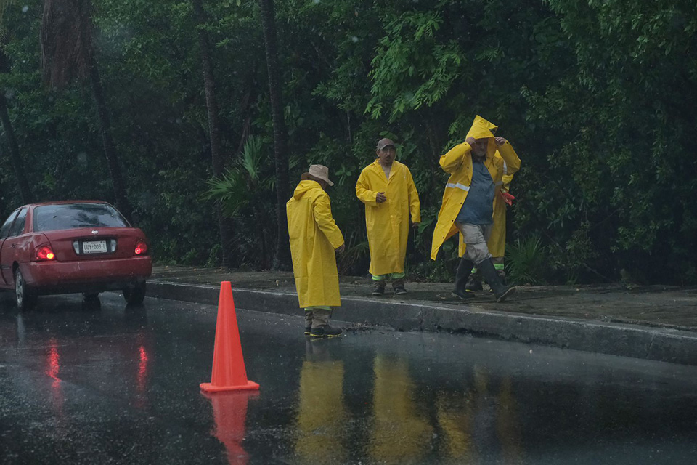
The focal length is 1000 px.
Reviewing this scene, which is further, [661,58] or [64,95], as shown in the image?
[64,95]

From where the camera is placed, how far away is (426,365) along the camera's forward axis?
803cm

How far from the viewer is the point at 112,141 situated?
21672 millimetres

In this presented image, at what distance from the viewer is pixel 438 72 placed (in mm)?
13555

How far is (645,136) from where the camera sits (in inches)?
467

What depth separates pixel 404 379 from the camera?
7.38m

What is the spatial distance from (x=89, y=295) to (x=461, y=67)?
262 inches

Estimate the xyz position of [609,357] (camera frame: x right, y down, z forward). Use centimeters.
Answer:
(211, 101, 812)

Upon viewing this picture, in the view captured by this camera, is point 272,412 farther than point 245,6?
No

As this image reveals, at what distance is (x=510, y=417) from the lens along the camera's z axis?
5988 mm

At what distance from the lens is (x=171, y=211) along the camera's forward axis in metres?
22.3

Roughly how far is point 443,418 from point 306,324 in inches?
175

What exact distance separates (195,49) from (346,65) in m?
5.64

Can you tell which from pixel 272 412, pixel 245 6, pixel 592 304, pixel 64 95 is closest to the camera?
pixel 272 412

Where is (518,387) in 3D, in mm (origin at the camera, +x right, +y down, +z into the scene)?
(1176, 1071, 6941)

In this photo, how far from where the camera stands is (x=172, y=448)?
5363mm

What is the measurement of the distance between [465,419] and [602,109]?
7257 mm

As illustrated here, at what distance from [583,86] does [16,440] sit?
9.06 meters

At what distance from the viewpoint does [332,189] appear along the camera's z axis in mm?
17016

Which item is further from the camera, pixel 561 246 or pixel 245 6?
pixel 245 6

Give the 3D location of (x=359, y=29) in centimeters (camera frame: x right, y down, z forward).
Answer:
(16, -315, 1561)

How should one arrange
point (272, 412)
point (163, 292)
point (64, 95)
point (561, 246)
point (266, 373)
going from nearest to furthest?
point (272, 412) < point (266, 373) < point (561, 246) < point (163, 292) < point (64, 95)

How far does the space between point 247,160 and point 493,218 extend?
8.00m
